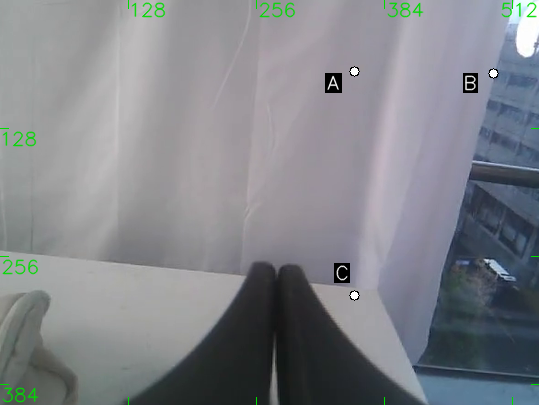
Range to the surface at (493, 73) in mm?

About 776 millimeters from the camera.

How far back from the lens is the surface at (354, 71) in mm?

Maybe 796 millimeters.

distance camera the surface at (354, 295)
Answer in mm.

It's roughly 823 millimeters from the lens.

